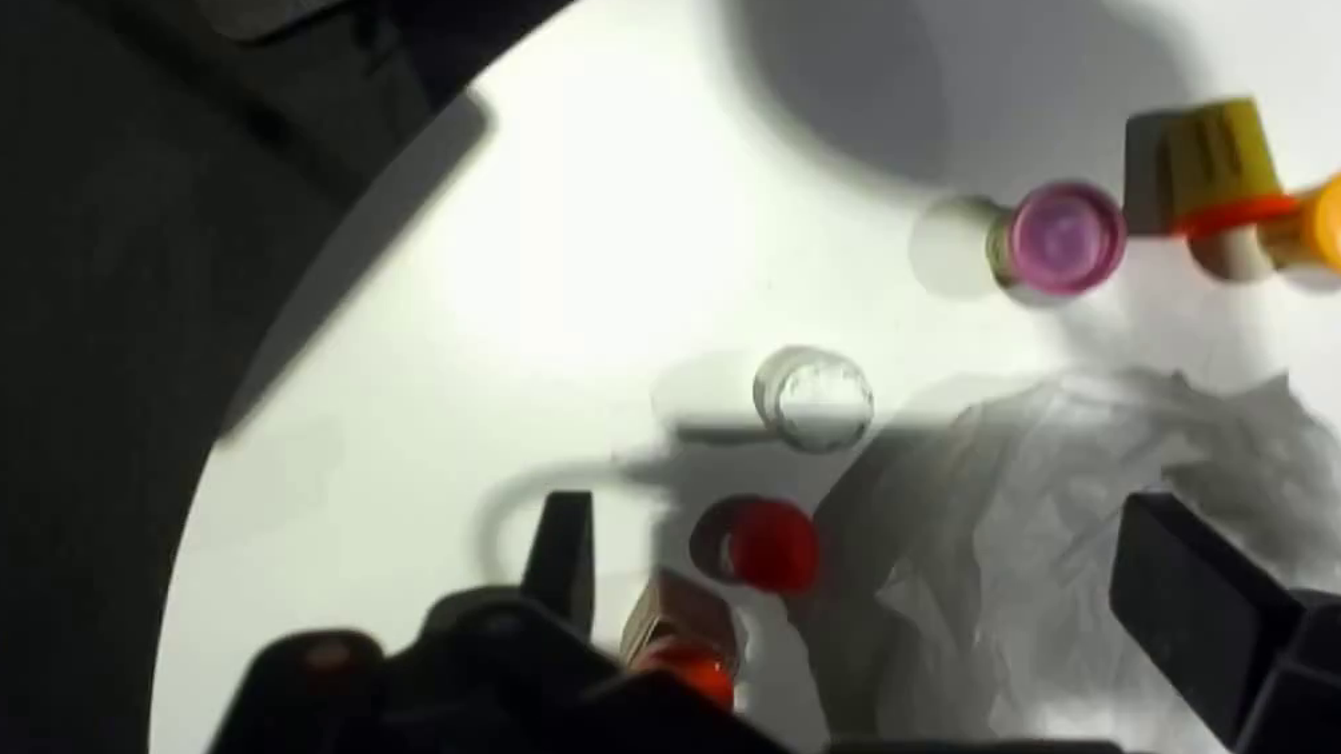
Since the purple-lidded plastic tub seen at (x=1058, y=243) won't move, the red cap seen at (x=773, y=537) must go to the right in the image to meet it.
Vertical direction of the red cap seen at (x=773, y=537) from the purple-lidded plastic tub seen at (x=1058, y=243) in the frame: down
